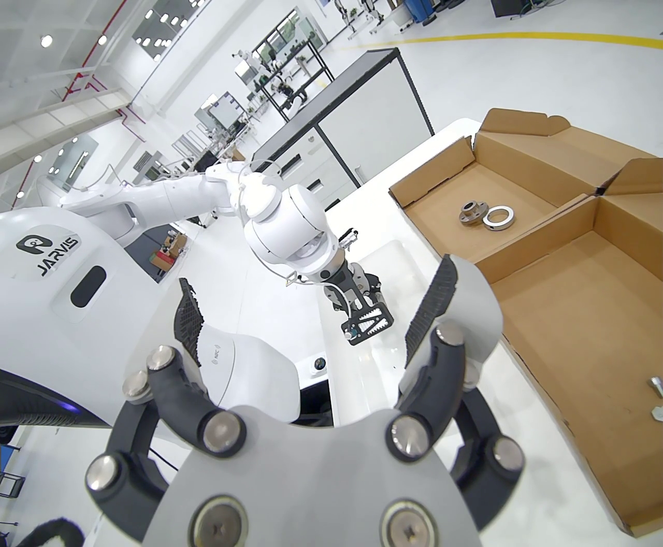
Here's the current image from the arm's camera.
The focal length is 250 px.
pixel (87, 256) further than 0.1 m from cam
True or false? true
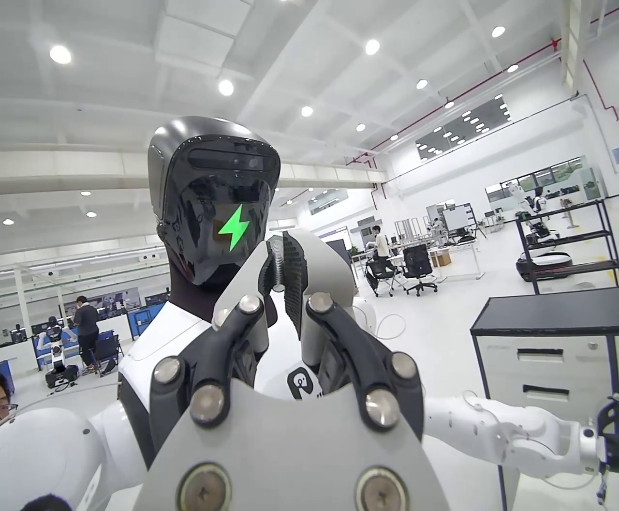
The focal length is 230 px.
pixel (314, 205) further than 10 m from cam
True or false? false
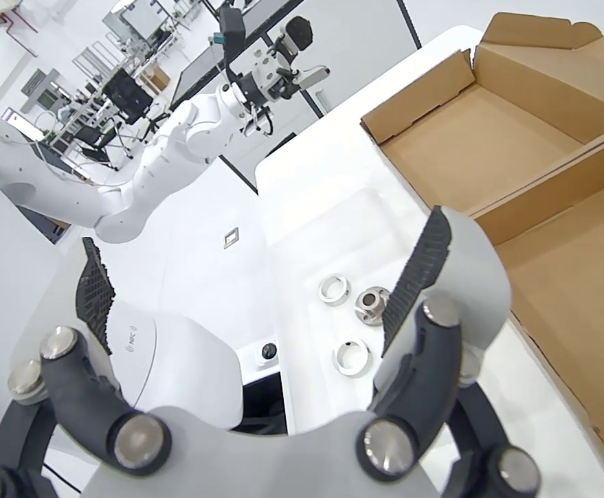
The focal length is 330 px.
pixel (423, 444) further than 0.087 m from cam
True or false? false
